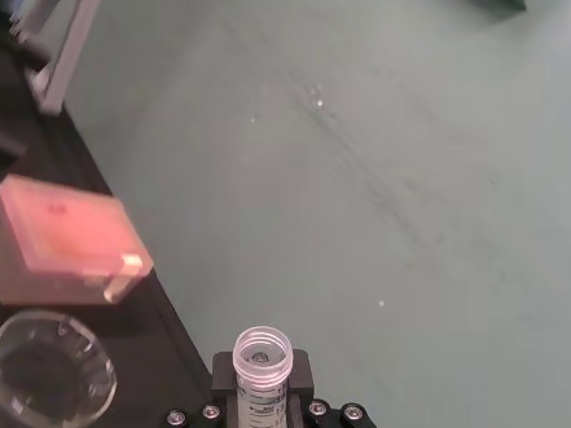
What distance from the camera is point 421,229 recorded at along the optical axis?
28.61 inches

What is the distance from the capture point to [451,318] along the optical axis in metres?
0.696

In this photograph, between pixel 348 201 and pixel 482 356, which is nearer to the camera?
pixel 482 356

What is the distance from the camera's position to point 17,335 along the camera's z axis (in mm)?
165

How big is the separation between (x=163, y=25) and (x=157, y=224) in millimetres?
411

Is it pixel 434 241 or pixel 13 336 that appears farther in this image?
pixel 434 241

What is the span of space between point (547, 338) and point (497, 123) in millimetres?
273

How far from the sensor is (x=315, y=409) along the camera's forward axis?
0.140 meters

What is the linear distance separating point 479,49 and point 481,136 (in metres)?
0.122

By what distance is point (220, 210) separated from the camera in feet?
2.934

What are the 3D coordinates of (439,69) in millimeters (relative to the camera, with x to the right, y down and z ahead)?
(217, -207, 735)

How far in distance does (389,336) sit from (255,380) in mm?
619

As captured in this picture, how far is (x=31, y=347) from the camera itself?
0.168 m

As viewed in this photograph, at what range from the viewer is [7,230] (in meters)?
0.354

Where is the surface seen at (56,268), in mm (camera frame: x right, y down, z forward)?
(-165, 39, 355)

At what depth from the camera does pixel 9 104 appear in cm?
52.3

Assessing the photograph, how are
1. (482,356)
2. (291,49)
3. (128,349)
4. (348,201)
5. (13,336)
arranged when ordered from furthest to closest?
1. (291,49)
2. (348,201)
3. (482,356)
4. (128,349)
5. (13,336)

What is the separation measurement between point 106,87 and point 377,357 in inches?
30.93

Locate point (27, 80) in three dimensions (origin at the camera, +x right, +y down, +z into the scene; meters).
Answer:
(-0.311, -0.161, 0.581)

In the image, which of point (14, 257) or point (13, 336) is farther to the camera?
point (14, 257)

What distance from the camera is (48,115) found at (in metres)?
0.564

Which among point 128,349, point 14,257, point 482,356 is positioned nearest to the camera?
point 14,257

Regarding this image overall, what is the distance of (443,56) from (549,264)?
1.025 ft
